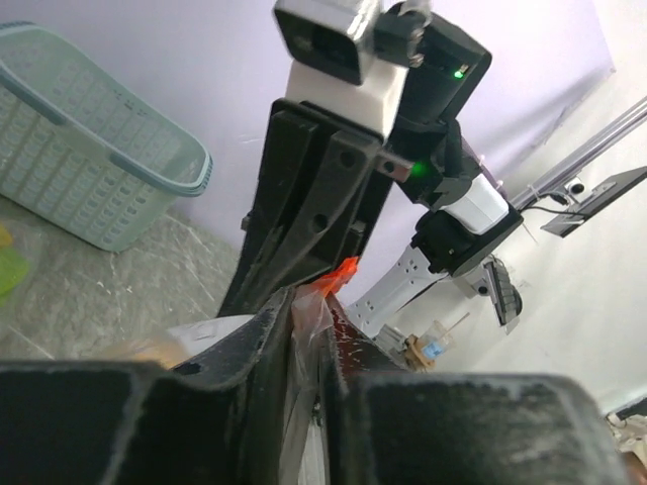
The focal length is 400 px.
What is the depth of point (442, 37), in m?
0.220
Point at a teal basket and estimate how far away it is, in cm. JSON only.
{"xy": [93, 161], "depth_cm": 48.4}
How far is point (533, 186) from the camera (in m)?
0.922
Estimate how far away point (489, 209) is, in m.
0.474
